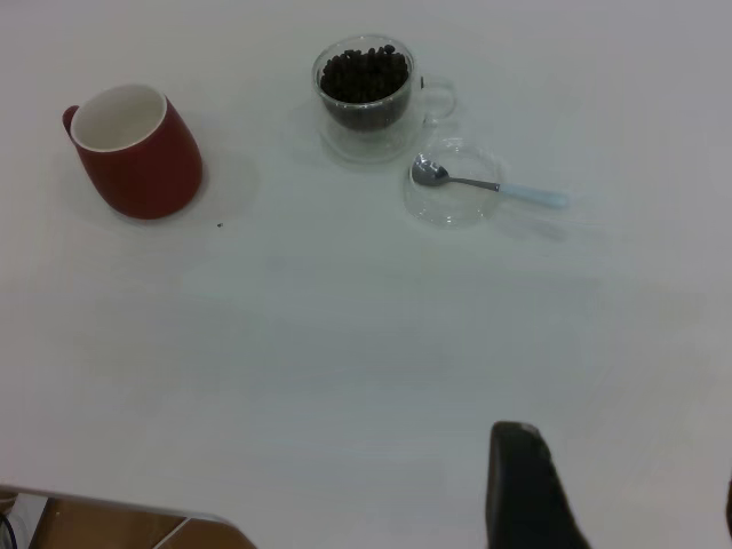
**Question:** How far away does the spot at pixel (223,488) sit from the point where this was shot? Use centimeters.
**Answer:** I'd say 48.2 centimeters.

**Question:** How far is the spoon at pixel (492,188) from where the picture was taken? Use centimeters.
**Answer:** Roughly 59.3 centimeters.

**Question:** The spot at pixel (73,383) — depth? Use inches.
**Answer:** I'd say 21.1 inches.

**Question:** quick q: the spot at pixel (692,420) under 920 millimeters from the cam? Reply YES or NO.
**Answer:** YES.

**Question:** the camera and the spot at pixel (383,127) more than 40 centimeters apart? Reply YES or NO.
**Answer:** YES.

